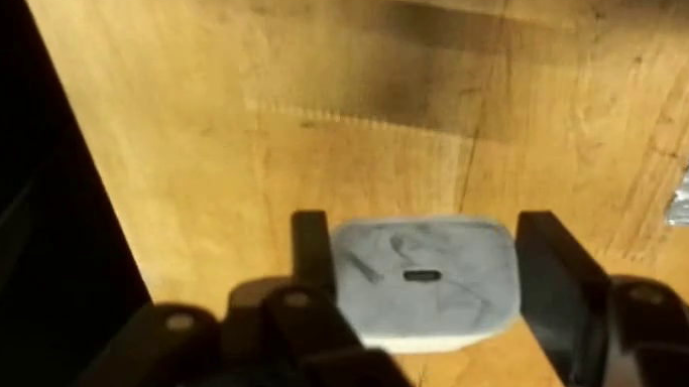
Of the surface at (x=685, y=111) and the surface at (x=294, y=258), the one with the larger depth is the surface at (x=685, y=111).
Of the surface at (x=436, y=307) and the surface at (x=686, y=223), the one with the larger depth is the surface at (x=686, y=223).
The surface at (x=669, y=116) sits 22.2 cm from the camera.
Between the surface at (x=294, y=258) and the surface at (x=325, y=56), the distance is 10.6 cm.
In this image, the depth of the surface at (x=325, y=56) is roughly 23.2 cm.
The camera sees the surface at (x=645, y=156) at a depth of 23.6 cm.
